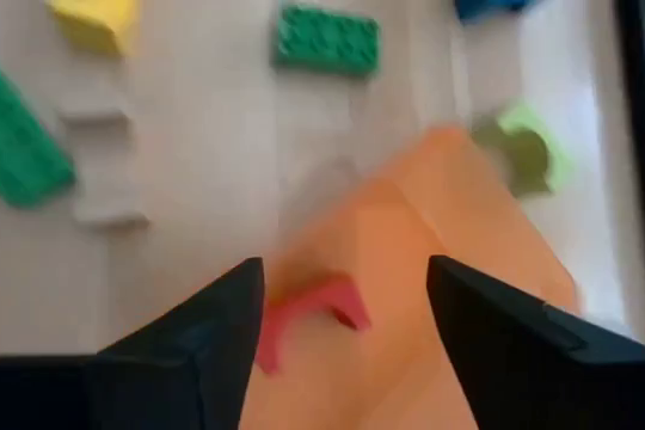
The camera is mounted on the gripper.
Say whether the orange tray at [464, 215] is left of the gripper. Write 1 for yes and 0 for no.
0

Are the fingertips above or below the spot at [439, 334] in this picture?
above

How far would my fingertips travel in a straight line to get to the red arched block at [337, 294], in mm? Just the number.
94

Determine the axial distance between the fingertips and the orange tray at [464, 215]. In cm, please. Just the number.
12.2

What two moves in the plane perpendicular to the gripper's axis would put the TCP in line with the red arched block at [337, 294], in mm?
5 right and 53 down

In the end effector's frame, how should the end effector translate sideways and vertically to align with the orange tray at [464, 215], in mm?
83 right and 27 down

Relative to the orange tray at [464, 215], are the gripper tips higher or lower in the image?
lower

